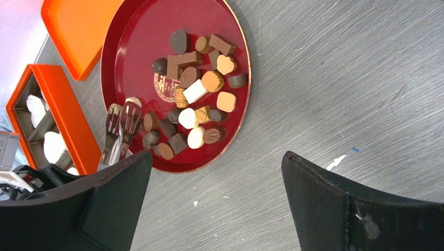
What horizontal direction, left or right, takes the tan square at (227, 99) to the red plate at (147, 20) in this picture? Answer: Left
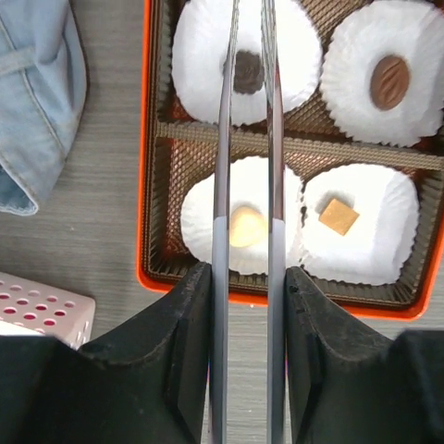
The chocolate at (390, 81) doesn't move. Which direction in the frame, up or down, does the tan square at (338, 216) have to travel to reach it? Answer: Up
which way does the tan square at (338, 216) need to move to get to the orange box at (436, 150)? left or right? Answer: Right
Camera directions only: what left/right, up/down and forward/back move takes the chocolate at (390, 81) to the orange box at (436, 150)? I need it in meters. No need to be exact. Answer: 0.03 meters right, then 0.05 meters down, then 0.01 meters back
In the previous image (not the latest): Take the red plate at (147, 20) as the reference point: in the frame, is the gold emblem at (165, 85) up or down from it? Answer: Down
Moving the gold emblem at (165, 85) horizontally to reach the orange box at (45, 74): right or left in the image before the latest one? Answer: Left
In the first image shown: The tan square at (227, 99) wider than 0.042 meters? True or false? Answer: False
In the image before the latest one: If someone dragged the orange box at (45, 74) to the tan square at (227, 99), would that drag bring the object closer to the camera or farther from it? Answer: Closer
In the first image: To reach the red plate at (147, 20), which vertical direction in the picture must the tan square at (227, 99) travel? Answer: Up
